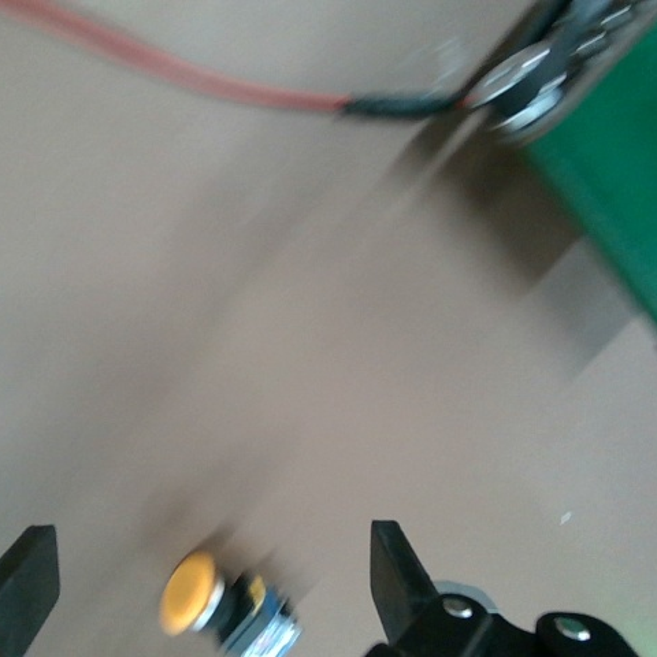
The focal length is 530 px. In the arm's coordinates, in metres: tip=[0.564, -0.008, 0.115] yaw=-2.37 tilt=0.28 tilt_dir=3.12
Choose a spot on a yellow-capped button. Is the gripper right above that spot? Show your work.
Yellow-capped button: at (210, 598)
Going straight down, the gripper lands at: (184, 387)
Error right in the image ~ 0.005 m
Error up in the image ~ -0.114 m
Image right, in the arm's axes = (cos(yaw), sin(yaw)) = (cos(-2.37), sin(-2.37)) = (-0.717, -0.697)
Image up, in the arm's axes = (-sin(yaw), cos(yaw)) = (0.697, -0.717)
Move = error right * image right + error up * image up = 0.005 * (-0.717, -0.697) + (-0.114) * (0.697, -0.717) = (-0.083, 0.078) m
New position = tip + move = (0.564, -0.008) + (-0.083, 0.078) = (0.481, 0.070) m
Distance to move = sqrt((-0.083)**2 + 0.078**2) = 0.114 m
Lined up (within 0.02 m)? 0.114 >= 0.02, so no
